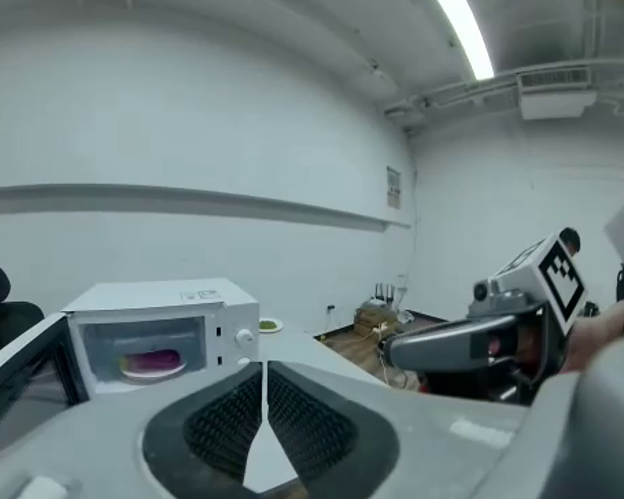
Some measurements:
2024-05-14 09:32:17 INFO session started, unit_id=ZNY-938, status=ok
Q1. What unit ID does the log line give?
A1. The log line gives the unit ID ZNY-938.

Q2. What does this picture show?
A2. It shows a wide-angle view from a gripper facing an open white microwave with a purple item on a plate inside, with another gripper device on the right.

Q3. The eggplant @ (x=155, y=359) is how far from the camera in m?
A3. The eggplant @ (x=155, y=359) appears at a camera distance of 0.38 m.

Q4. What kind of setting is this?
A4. An indoor room with white walls

Q5. Does pixel (x=395, y=357) fall at a range of less than 0.2 m from the camera?
A5. Yes

Q6. What's the range from the camera to pixel (x=210, y=220) in m?
A6. From the look of it, pixel (x=210, y=220) is 1.43 m from the camera.

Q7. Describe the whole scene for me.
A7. A white microwave with its door open stands on a light-colored surface, with a purple item on a plate inside it and another plate holding something green beside it. On the right, a hand holds a gripper device that has a black-and-white marker on it. Behind them are plain white walls, and some boxes and a device with antennas sit near the corner.

